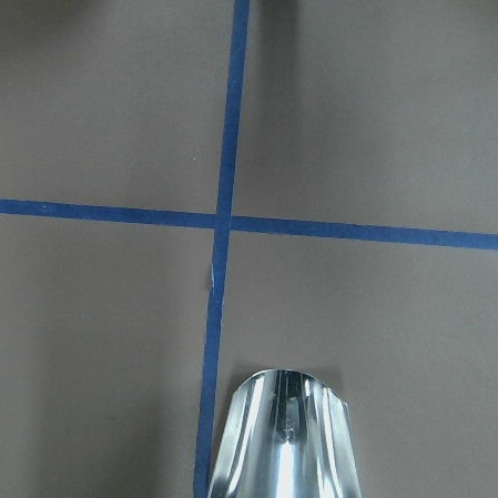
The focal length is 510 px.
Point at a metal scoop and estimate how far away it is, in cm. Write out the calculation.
Position in the image: (284, 477)
Edge pixels: (219, 450), (352, 450)
Span in the image = 352 − 219 = 133 px
True span ≈ 8.3 cm
Distance = focal length × true span / span in the image = 510 × 8.3 / 133 = 31.8 cm
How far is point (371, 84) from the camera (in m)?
0.337
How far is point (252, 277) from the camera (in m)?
0.342
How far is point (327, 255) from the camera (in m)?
0.338
